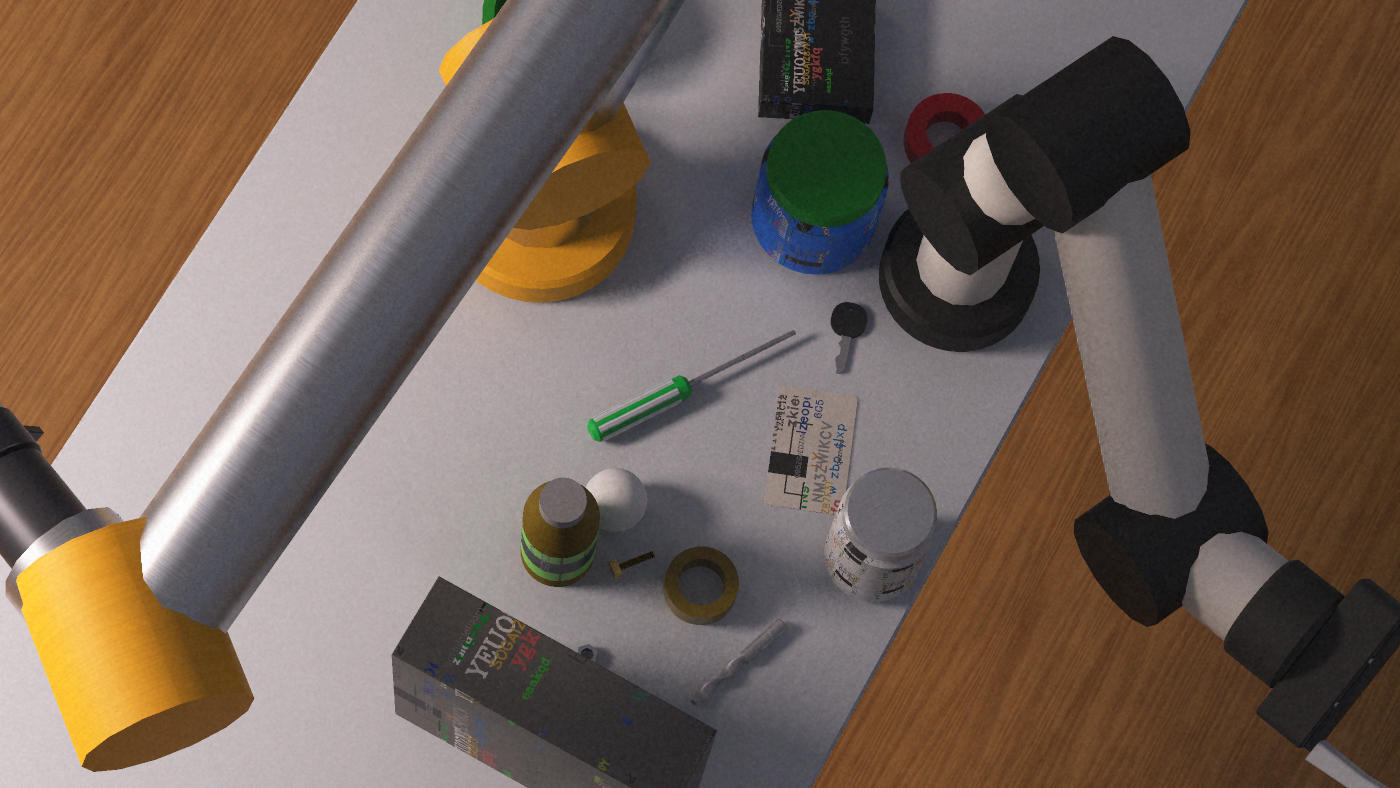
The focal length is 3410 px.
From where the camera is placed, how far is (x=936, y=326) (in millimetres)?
2319

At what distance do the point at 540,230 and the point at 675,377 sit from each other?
137 millimetres

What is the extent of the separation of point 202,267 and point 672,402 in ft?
1.099

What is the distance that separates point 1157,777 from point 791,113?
42.06 inches

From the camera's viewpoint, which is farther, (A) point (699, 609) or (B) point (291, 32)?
(B) point (291, 32)

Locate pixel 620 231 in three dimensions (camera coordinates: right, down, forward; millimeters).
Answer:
(-54, -111, 2324)

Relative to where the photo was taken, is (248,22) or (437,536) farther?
(248,22)

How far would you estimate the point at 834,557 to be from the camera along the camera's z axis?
2.251m

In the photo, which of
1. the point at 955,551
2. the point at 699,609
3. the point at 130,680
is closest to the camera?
the point at 130,680

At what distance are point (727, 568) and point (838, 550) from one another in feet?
0.271

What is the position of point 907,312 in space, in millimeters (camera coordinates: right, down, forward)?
(141, -55, 2323)

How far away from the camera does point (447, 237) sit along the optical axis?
1.898 meters

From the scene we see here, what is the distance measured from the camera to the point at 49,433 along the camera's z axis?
3254mm

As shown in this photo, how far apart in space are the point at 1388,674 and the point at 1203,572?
123.7 centimetres

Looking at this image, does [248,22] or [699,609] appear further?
[248,22]

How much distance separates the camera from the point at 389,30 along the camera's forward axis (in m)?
2.399

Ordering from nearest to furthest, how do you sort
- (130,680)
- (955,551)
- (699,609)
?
(130,680) < (699,609) < (955,551)

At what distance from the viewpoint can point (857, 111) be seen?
2.380m

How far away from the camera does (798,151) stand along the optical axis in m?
2.283

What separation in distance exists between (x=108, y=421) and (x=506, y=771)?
36.1 centimetres

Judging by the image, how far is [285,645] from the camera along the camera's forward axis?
225.2cm

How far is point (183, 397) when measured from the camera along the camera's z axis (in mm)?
2302

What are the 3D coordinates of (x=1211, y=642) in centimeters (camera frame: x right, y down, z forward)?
(48.9, 23.8, 326.8)
